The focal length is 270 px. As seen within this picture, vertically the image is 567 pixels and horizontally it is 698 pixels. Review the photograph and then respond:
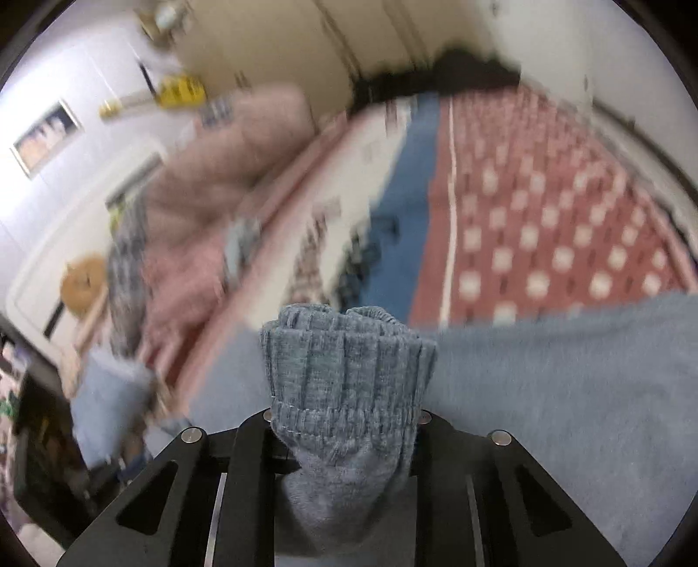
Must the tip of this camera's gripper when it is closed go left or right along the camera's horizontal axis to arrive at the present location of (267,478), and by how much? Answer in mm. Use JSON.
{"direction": "left", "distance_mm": 22}

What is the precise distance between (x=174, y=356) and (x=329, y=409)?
0.410 m

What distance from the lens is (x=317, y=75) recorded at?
4.592ft

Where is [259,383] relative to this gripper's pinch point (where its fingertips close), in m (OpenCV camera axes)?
(-0.083, 0.049, 0.120)

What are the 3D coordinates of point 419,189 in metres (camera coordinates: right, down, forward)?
(0.102, -0.143, 0.329)

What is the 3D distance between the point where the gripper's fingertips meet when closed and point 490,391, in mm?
91

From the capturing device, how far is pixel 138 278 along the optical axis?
523 mm

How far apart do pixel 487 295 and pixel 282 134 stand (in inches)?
31.45

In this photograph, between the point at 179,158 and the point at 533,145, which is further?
the point at 179,158

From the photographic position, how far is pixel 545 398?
4.60 inches

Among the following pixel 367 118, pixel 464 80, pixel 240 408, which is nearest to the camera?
pixel 240 408

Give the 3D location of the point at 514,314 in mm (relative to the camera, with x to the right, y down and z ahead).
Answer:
(129, 13, 172)

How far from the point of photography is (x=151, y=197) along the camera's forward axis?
0.533 meters

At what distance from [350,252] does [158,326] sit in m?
0.403

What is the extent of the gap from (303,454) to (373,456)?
2.1cm

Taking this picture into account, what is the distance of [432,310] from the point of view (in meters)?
0.214

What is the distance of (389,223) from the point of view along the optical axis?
1.058 feet

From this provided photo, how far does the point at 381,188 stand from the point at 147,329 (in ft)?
1.755

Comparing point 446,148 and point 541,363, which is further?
point 446,148

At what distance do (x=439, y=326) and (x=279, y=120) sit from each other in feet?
2.715

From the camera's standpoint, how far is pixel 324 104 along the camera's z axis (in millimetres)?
1590

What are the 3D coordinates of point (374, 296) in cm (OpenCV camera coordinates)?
(3.1, 0.0, 25.8)

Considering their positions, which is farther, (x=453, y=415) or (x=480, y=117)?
(x=480, y=117)

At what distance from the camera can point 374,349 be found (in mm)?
75

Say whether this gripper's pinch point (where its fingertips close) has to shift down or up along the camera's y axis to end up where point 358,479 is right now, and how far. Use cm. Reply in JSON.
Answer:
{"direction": "down", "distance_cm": 1.8}

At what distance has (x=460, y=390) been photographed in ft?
0.491

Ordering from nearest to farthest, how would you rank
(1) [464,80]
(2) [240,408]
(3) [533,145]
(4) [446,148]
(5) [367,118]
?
(2) [240,408], (3) [533,145], (4) [446,148], (1) [464,80], (5) [367,118]
